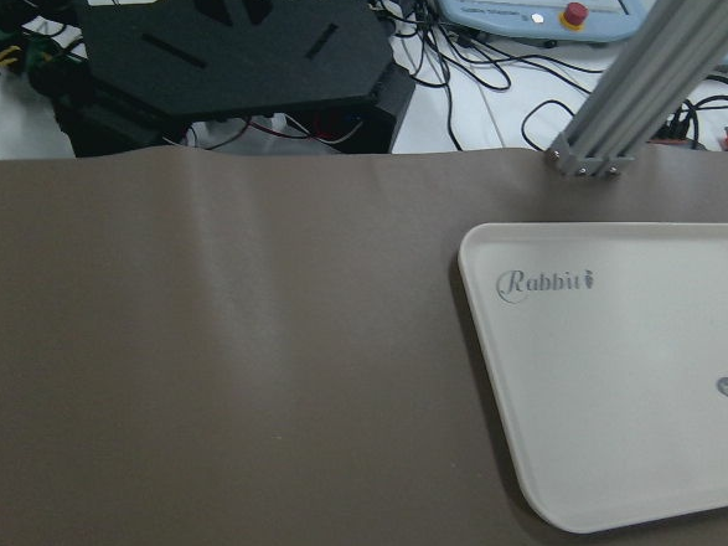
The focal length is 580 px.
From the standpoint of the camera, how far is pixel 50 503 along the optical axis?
299mm

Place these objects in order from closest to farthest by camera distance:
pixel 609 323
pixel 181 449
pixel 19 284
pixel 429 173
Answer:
pixel 181 449, pixel 19 284, pixel 609 323, pixel 429 173

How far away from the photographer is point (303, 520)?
0.322 metres

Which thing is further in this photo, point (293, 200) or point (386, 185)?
point (386, 185)

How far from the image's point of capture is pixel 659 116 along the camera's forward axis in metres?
0.451

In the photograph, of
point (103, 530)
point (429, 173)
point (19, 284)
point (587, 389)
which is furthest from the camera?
point (429, 173)

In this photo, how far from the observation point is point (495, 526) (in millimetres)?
344

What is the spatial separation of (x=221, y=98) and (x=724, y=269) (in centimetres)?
44.0

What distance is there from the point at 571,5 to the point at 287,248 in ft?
1.876

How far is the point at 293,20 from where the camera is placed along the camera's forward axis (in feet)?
1.613

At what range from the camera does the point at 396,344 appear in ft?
1.275

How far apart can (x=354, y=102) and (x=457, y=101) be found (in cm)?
25.0

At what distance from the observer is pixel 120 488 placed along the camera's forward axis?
0.309m

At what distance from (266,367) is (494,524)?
0.552 ft

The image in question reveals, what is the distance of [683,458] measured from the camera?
1.295 feet

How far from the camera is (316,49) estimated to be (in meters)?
0.481

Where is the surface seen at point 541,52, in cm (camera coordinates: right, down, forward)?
(23.3, -28.9, 76.0)

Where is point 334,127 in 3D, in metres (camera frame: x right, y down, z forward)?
(-0.029, -0.140, 0.559)

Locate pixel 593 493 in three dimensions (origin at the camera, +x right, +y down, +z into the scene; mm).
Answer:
(148, 142, 368)

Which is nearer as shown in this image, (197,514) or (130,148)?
(197,514)

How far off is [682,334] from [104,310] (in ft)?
1.378

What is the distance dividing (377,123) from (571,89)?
0.350 metres

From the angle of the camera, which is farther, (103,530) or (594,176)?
(594,176)
